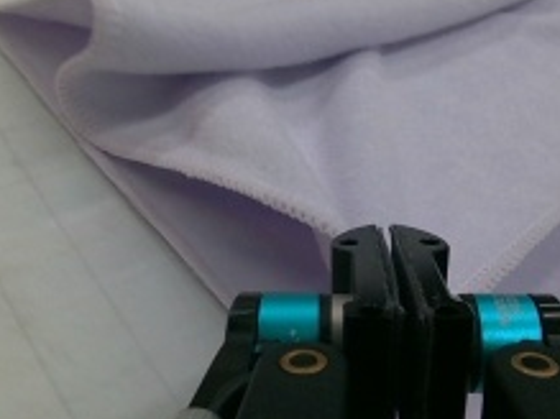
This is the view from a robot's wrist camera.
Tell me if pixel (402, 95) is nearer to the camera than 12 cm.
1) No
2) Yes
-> 1
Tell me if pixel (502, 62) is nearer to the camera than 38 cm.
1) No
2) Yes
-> 2
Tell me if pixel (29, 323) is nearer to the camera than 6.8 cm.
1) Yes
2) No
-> 2
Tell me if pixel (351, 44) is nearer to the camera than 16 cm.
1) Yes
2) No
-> 2
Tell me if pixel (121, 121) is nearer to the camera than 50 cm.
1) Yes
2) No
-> 1
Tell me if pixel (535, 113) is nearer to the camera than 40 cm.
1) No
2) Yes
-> 2
